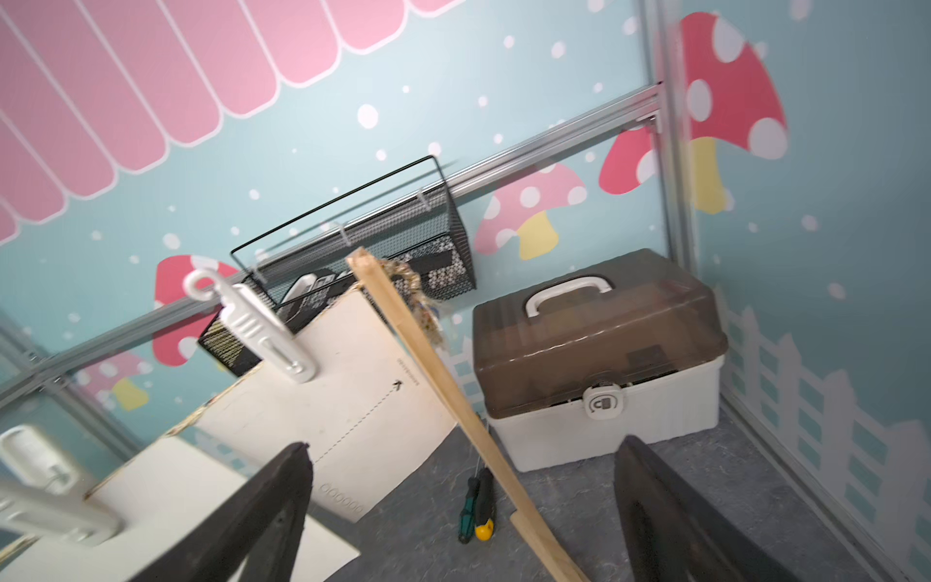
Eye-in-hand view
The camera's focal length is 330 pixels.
- left or right the storage box @ 599,348: Right
- tool tip to the storage box @ 599,348 along axis: 29 cm
